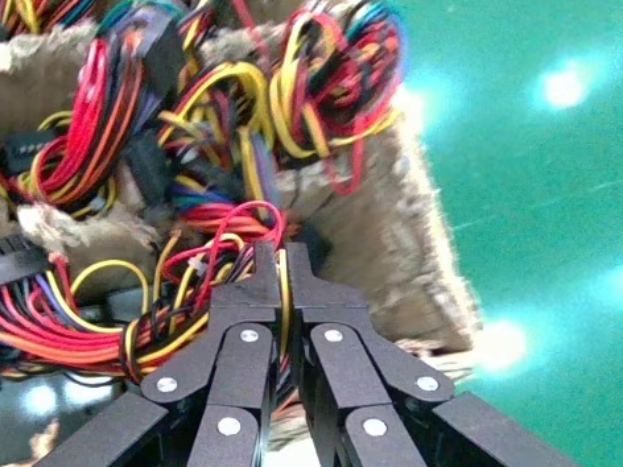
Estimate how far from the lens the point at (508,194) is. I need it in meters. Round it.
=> 1.7
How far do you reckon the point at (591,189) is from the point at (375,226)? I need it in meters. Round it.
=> 1.8
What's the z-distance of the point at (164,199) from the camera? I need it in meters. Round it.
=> 0.2
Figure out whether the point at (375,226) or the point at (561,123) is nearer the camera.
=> point at (375,226)
